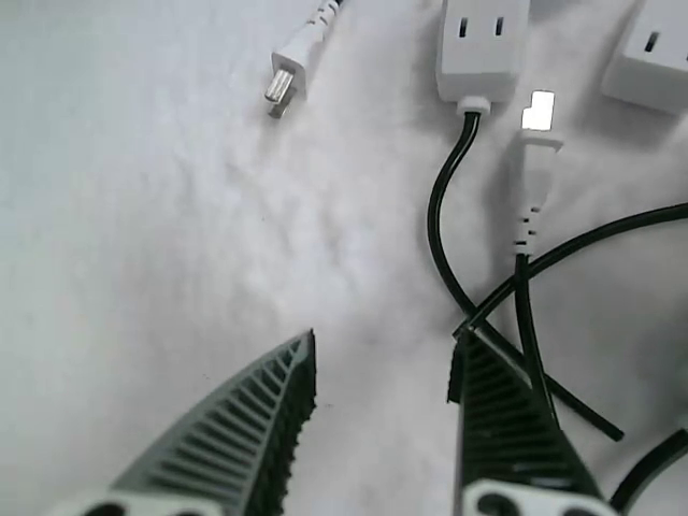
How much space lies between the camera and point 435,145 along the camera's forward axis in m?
0.158

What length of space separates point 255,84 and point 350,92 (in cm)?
3.7

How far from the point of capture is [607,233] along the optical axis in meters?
0.139

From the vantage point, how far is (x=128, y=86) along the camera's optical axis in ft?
0.636

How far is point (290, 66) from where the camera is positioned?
0.523ft

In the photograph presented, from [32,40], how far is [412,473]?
22.9 centimetres

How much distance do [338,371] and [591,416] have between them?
2.80 inches

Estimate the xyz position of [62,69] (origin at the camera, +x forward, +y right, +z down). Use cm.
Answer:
(20.4, -11.2, -7.6)

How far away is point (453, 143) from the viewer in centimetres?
15.7

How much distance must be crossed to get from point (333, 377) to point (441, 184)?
69 millimetres

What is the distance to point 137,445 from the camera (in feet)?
0.546

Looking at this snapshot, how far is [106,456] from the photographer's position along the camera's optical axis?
0.168m

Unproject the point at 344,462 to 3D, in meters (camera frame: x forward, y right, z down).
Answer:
(0.147, 0.003, 0.063)

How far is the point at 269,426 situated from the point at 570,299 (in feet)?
0.310

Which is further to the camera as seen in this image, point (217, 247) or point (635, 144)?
point (217, 247)

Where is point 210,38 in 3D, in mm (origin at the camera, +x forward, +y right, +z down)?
(189, -47, -82)

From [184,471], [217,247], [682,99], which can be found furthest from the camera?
[217,247]

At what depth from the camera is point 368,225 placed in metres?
0.159

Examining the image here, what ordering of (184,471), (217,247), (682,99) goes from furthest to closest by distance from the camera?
1. (217,247)
2. (682,99)
3. (184,471)

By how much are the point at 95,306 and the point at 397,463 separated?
0.119m

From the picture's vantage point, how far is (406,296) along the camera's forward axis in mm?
152

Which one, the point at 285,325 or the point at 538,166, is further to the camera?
the point at 285,325
